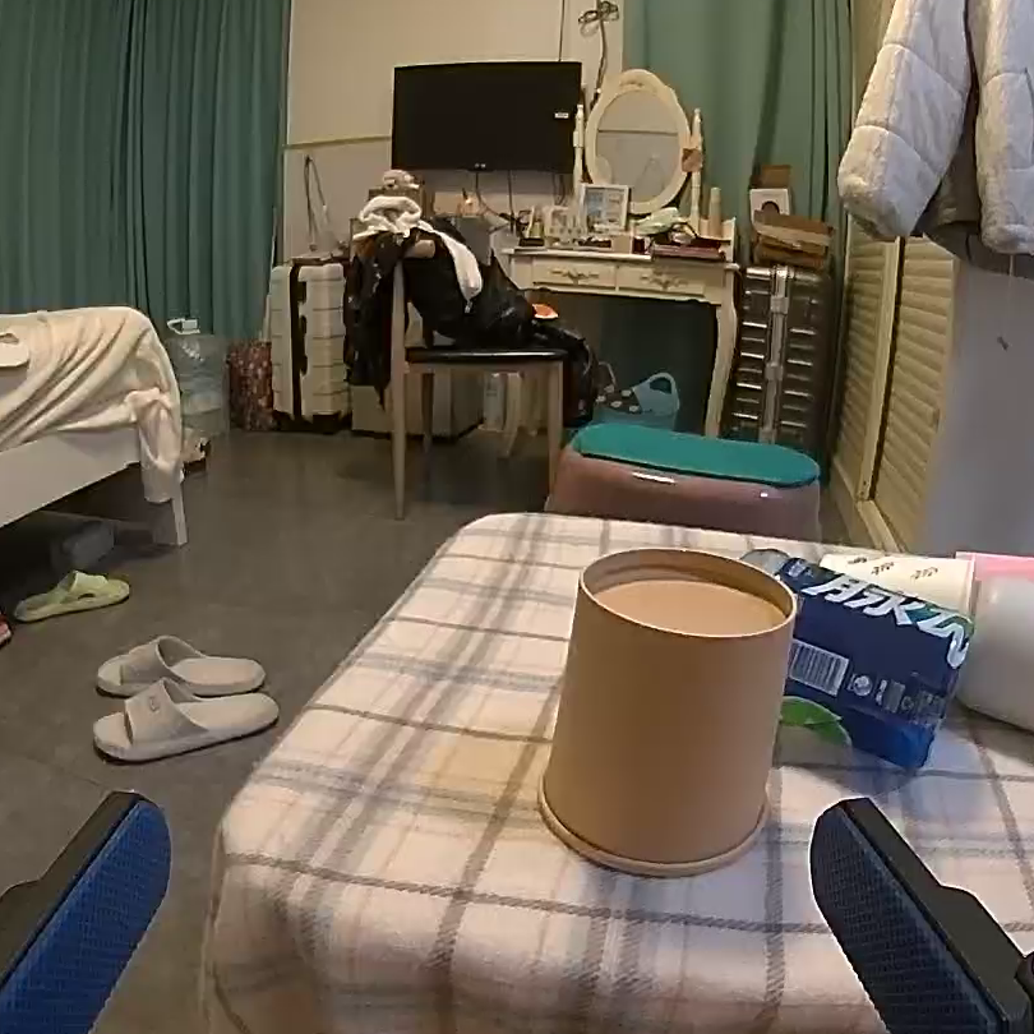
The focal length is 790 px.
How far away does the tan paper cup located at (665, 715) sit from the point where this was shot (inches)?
Approximately 9.2 in.
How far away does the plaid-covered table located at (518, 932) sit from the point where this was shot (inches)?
Approximately 8.9 in.
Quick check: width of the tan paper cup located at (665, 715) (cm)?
Approximately 7.3 cm.
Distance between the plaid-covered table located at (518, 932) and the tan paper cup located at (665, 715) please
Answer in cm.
Approximately 8.1 cm.
